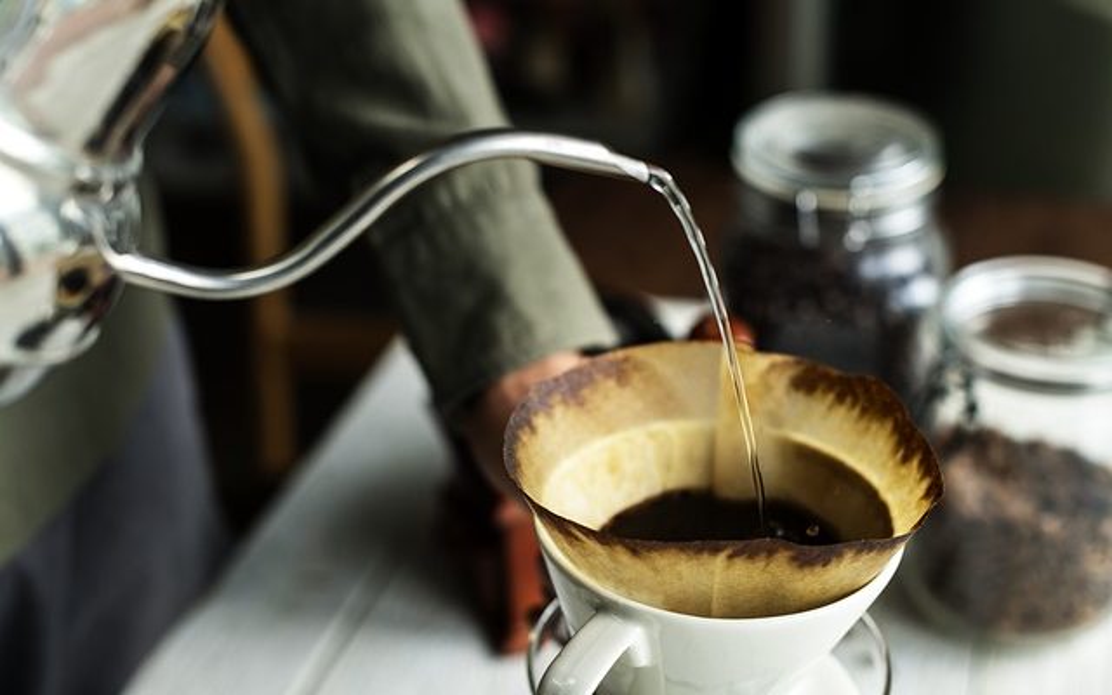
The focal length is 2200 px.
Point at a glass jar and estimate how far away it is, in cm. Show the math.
Location: (834, 231)
Edges: (824, 92), (848, 370)
Apparent size = sqrt((848 - 824)**2 + (370 - 92)**2) = 279 px
Physical size ~ 12.2 cm
Depth = focal length * physical size / apparent size = 2200 * 12.2 / 279 = 96.2 cm
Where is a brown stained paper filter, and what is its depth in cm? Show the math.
Location: (673, 447)
Edges: (506, 454), (940, 492)
Apparent size = sqrt((940 - 506)**2 + (492 - 454)**2) = 436 px
Physical size ~ 13.4 cm
Depth = focal length * physical size / apparent size = 2200 * 13.4 / 436 = 67.6 cm
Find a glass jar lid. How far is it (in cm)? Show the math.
Location: (838, 152)
Edges: (734, 141), (940, 160)
Apparent size = sqrt((940 - 734)**2 + (160 - 141)**2) = 207 px
Physical size ~ 9.4 cm
Depth = focal length * physical size / apparent size = 2200 * 9.4 / 207 = 99.9 cm
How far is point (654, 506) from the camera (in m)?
0.689
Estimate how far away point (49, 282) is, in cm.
70.4
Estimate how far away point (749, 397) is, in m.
0.691
